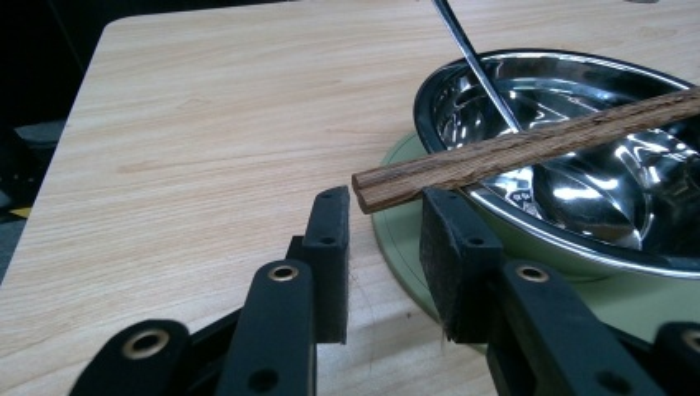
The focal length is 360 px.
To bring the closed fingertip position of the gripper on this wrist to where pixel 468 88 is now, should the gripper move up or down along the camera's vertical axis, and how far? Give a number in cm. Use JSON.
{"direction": "up", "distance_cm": 6.0}

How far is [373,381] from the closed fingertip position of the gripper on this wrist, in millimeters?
56

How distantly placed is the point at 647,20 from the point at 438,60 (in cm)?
23.9

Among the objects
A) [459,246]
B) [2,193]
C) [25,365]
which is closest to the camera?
[459,246]

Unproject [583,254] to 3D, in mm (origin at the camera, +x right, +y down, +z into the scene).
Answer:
(65, 16, 99)

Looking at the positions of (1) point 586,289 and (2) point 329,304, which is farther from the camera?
(1) point 586,289

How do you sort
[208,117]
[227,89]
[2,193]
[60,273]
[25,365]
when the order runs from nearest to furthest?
[25,365] < [60,273] < [208,117] < [227,89] < [2,193]

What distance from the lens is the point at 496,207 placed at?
93mm

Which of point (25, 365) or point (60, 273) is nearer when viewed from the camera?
point (25, 365)

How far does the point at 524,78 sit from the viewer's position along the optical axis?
17.9 centimetres

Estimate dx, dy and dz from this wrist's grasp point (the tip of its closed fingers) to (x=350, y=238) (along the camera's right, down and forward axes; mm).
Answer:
(-9, 11, 49)

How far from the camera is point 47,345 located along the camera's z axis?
0.418 feet

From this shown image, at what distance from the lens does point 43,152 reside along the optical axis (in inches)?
39.83

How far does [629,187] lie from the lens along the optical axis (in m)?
0.158

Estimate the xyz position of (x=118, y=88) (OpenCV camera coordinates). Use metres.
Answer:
(-0.161, -0.077, 0.247)

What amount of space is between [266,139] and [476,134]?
0.382ft

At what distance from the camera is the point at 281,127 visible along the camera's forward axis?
21.9 centimetres

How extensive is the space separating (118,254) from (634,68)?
252 millimetres

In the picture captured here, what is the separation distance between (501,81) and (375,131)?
74mm

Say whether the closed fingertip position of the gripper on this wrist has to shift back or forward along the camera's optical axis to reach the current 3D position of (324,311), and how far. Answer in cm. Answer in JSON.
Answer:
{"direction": "back", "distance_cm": 3.4}

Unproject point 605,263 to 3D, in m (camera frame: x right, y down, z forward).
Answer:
(0.070, 0.018, 0.098)

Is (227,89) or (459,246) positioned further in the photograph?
(227,89)

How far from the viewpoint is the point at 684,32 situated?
329 mm

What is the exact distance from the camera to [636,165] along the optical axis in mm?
158

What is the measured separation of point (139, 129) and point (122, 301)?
0.118 meters

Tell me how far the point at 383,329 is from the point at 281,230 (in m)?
0.064

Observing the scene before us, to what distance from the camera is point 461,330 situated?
0.256 ft
